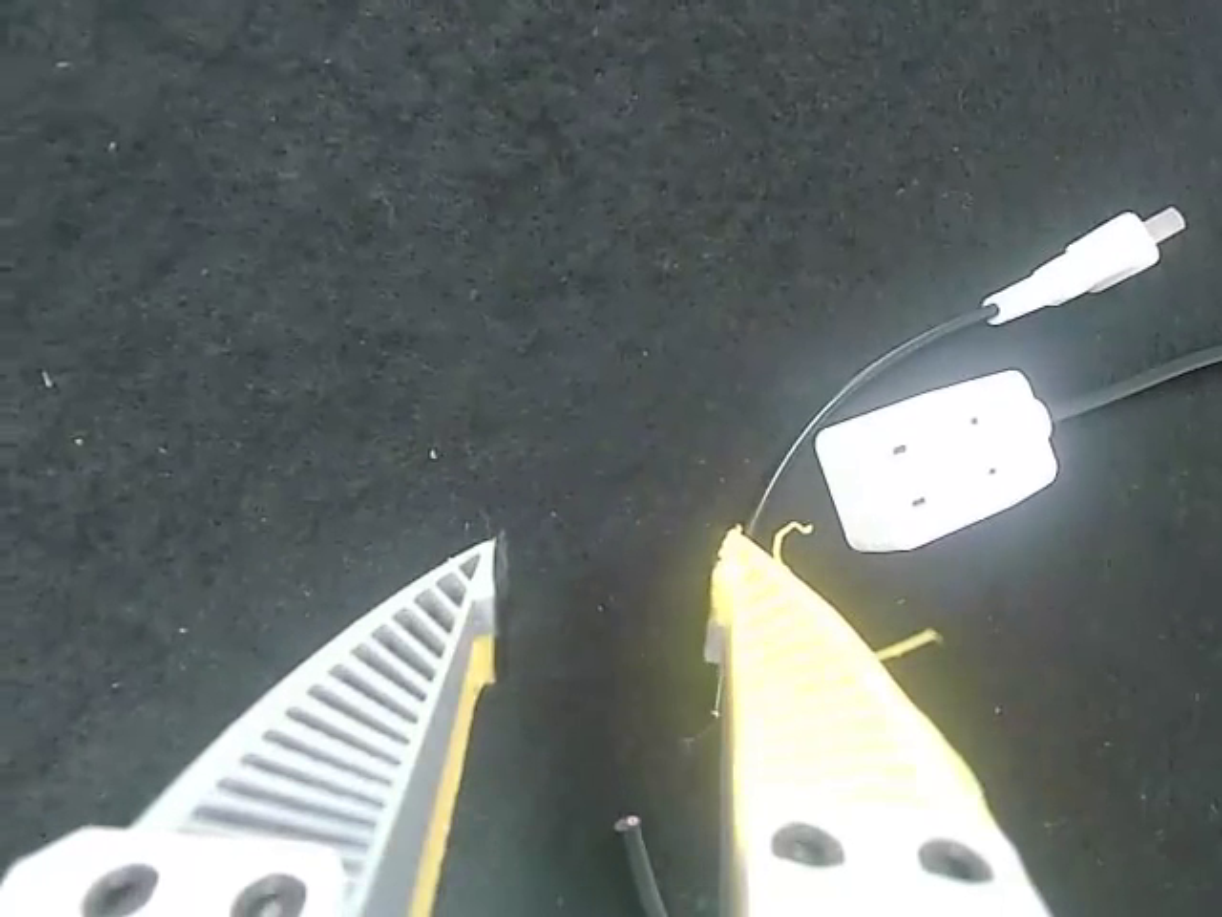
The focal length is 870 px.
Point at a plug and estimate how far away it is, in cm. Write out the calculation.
Pixel: (1114, 253)
Opposite edges: (993, 315), (1182, 216)
Size in the image = √((1182 − 993)² + (315 − 216)²) = 213 px
True size ≈ 5.1 cm
Depth = focal length × true size ÷ size in the image = 870 × 5.1 ÷ 213 = 20.8 cm
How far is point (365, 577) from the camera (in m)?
0.17
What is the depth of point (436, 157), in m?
0.18
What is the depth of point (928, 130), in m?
0.22
